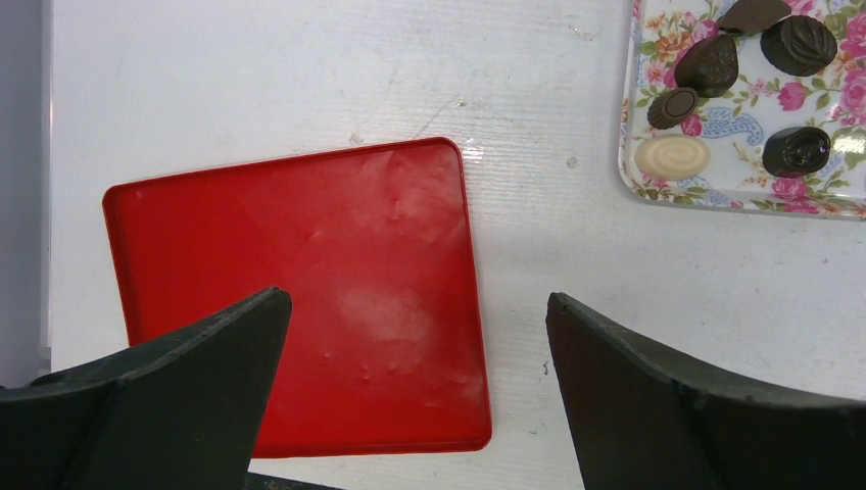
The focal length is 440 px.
Is my end effector aligned on the shallow red plastic lid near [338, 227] inside 5 centimetres? True or false? False
How much does the wrist need to advance for the fingertips to be even with the shallow red plastic lid? Reply in plain English. About 11.6 centimetres along the axis.
how much further forward from fingertips to the flower-patterned tray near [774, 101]
Reply in plain English. The flower-patterned tray is 14.4 centimetres ahead.
Tell me how much farther the gripper must advance to line up with the brown chocolate near [708, 66]. Reply in plain English. I'd say 14.8 centimetres.
How far is the brown chocolate near [708, 66] displaced sideways from the gripper fingers? Reply in plain English. Approximately 15.4 centimetres right.
